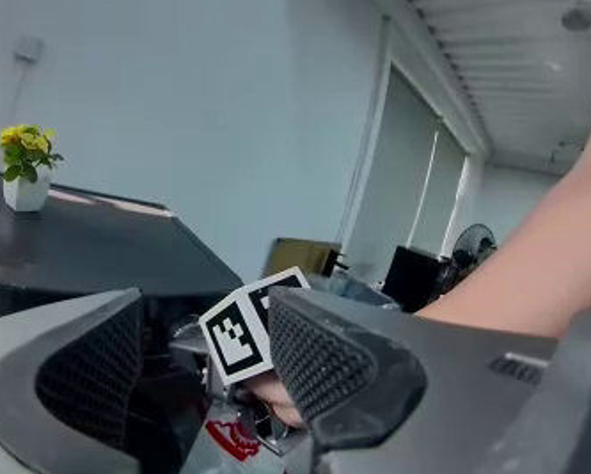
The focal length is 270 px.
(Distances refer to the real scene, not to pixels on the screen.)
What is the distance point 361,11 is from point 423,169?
2.146 meters

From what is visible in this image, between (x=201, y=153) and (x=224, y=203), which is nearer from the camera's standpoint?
(x=201, y=153)

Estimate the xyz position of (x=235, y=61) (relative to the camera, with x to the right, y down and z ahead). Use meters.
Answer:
(-0.228, -0.765, 0.987)

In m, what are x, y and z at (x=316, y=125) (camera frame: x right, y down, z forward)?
(0.145, -0.623, 1.472)

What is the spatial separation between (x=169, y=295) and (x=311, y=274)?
1518mm

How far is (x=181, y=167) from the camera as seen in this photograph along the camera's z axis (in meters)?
1.008

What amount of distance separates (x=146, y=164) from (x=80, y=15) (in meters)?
0.632

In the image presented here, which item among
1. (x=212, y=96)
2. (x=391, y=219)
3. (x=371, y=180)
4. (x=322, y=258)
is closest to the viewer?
(x=212, y=96)

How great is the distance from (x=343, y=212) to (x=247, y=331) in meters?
1.789

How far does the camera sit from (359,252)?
265.1 cm

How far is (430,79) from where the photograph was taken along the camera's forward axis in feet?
8.089

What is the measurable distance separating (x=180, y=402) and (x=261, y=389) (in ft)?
0.921

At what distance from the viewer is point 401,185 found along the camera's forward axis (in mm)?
2883

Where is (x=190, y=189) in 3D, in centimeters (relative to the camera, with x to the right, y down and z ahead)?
(-44.2, -19.6, 107.6)

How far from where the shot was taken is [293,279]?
24.5cm

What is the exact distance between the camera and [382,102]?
1854mm

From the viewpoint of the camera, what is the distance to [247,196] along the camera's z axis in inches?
51.36

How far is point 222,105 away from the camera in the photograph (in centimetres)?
102.9

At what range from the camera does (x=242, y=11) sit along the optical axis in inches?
35.98

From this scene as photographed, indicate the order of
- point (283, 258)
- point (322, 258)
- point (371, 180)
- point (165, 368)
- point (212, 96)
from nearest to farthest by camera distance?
1. point (165, 368)
2. point (212, 96)
3. point (283, 258)
4. point (322, 258)
5. point (371, 180)

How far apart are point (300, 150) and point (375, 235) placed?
1.586 m

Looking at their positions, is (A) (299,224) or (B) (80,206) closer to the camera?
(B) (80,206)

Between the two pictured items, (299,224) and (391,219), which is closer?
(299,224)
